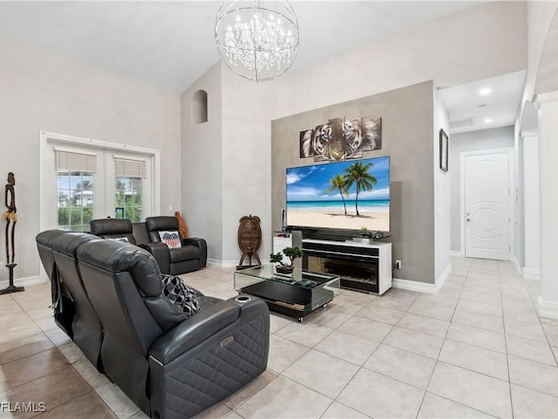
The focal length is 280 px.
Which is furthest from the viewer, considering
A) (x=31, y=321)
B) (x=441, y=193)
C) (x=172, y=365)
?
(x=441, y=193)

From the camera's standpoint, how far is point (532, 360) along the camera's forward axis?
78.7 inches

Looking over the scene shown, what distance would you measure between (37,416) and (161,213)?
452cm

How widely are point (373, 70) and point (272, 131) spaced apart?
214 cm

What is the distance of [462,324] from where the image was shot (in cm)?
265

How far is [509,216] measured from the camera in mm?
5298

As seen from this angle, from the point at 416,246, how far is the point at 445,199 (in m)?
1.34

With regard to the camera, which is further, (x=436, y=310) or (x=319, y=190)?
(x=319, y=190)

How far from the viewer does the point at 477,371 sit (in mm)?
1893

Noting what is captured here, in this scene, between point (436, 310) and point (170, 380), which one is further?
point (436, 310)

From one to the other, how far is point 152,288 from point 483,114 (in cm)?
570

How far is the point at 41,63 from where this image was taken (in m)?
4.41

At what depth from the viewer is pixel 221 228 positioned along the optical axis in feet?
17.2

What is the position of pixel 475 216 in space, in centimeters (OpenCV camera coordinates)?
(415, 14, 564)

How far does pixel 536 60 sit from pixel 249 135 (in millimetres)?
4145

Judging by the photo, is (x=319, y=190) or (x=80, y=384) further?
(x=319, y=190)

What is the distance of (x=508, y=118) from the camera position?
4.87 meters

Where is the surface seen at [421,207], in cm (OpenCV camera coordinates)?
(194, -3, 366)

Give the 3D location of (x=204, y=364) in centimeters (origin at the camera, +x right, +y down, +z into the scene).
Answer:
(-39, 83, 150)

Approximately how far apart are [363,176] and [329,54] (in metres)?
2.25

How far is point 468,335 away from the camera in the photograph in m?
2.43

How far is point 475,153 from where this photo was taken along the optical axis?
5652mm

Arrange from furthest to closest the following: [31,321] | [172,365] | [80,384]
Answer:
[31,321]
[80,384]
[172,365]
